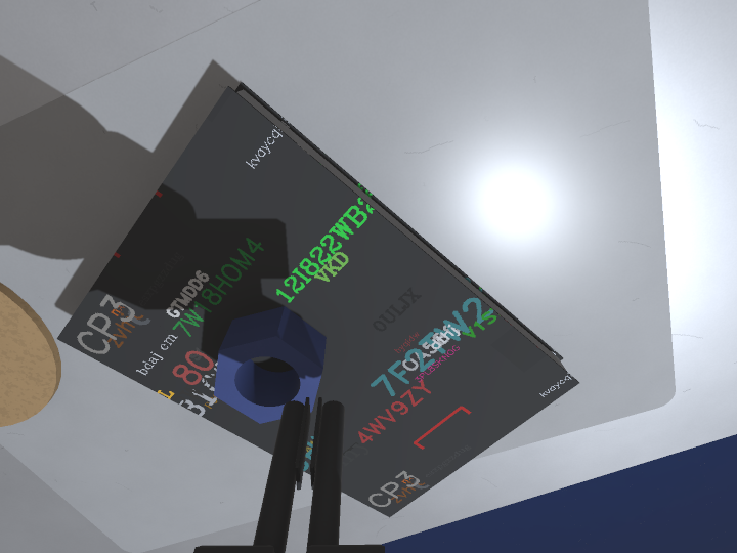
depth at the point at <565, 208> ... 18 cm
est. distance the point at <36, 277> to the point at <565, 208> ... 22 cm
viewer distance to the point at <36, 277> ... 18 cm
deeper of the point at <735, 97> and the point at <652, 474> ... The point at <652, 474>
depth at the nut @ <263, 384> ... 18 cm
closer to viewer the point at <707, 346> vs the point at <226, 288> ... The point at <226, 288>
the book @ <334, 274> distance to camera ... 17 cm
